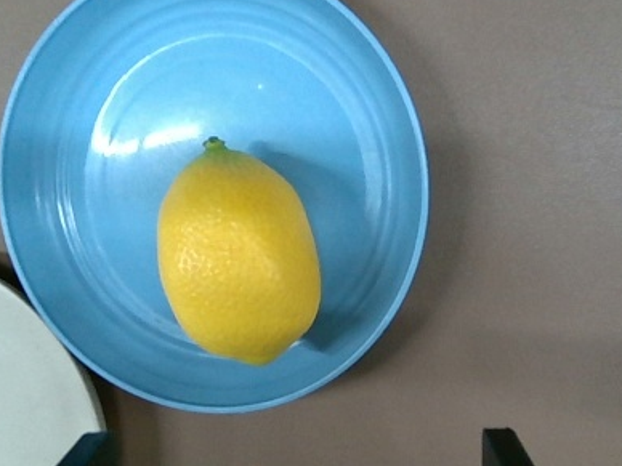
How wide must the gripper open to fit around the lemon? Reply in plain English. -> The real width of the lemon is roughly 7.6 centimeters.
Which is at a greater distance from the camera, the lemon or the blue plate at (189, 48)? Reply in plain English. -> Of the lemon and the blue plate at (189, 48), the camera is farther from the blue plate.
